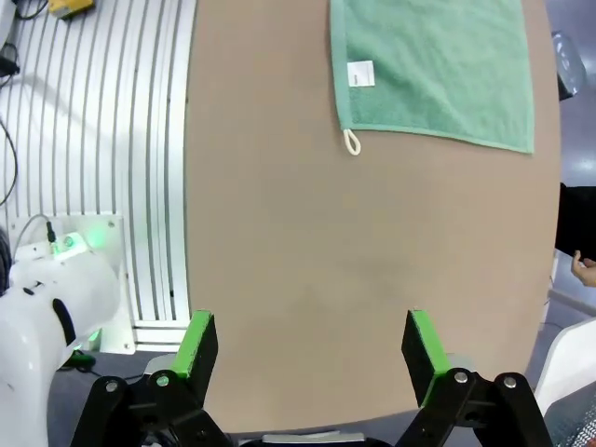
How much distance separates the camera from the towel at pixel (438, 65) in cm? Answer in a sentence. The camera is 39.5 centimetres from the towel at pixel (438, 65).
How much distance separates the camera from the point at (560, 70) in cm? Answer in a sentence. The camera is 94.0 centimetres from the point at (560, 70).
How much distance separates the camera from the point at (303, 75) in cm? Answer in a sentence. The camera is 37.1 centimetres from the point at (303, 75).
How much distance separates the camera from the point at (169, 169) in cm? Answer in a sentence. The camera is 49.0 centimetres from the point at (169, 169).
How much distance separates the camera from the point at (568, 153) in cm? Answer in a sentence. The camera is 148.6 centimetres from the point at (568, 153).
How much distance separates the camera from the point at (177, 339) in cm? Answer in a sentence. The camera is 53.5 centimetres from the point at (177, 339).
